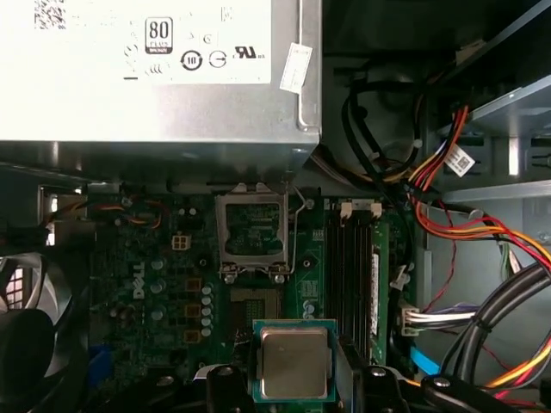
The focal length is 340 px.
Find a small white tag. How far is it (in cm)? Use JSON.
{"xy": [299, 56], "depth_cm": 10.8}
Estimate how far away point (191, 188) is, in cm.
25.9
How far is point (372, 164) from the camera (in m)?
0.257
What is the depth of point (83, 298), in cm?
19.4
